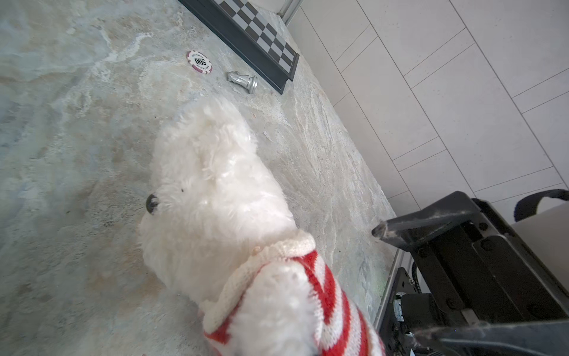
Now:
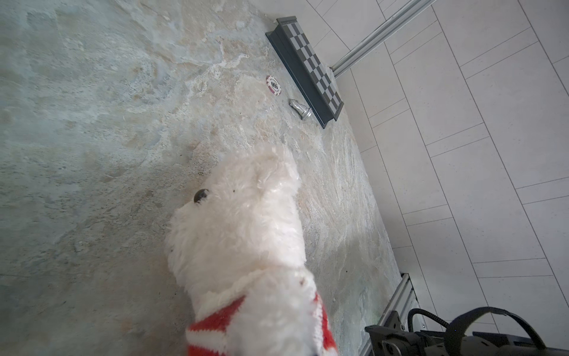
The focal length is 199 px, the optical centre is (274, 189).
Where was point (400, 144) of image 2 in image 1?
[375, 83]
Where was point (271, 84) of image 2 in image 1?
[195, 61]
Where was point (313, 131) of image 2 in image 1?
[268, 102]
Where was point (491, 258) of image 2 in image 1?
[494, 181]
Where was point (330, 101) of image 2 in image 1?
[280, 57]
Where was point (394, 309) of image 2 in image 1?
[399, 266]
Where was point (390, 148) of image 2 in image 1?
[365, 91]
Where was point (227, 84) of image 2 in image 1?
[125, 84]
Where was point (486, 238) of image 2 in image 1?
[485, 161]
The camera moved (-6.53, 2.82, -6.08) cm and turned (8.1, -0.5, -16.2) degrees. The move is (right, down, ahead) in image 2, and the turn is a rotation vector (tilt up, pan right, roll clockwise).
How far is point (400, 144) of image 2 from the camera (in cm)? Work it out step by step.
In image 1: (375, 83)
Lens distortion: small, but non-square pixels can throw off triangulation
Depth: about 65.5 cm
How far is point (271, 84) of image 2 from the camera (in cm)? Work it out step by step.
In image 1: (195, 61)
Lens distortion: small, but non-square pixels can throw off triangulation
Depth: about 40.6 cm
